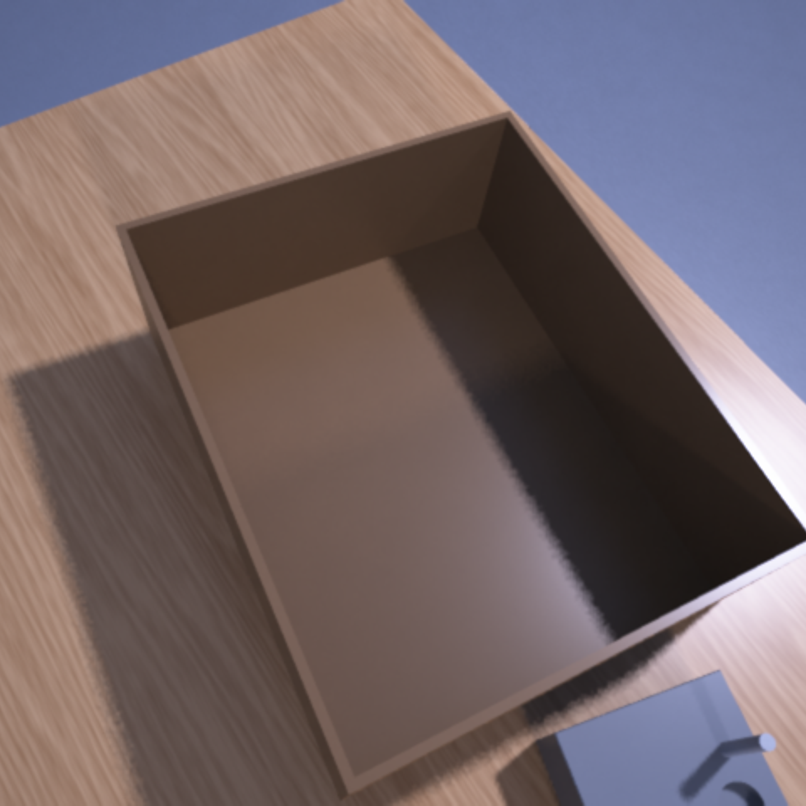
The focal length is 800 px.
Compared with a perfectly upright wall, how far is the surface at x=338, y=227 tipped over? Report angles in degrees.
0
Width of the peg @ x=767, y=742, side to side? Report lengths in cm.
0.6
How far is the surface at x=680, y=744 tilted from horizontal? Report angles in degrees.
0
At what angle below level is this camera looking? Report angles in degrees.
62
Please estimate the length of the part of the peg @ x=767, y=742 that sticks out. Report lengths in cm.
3.3
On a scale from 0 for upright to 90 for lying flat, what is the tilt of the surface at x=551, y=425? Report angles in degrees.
90
